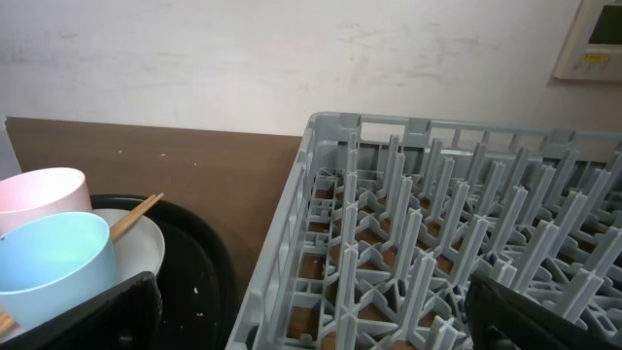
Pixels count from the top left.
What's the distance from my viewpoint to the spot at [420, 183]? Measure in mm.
472 millimeters.
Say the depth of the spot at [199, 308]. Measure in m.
0.28 meters.
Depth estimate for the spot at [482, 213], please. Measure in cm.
37 centimeters.
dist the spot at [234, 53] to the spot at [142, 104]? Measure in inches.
9 inches.
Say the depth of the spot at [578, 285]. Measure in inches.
8 inches.
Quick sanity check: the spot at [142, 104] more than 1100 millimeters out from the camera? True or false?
False.
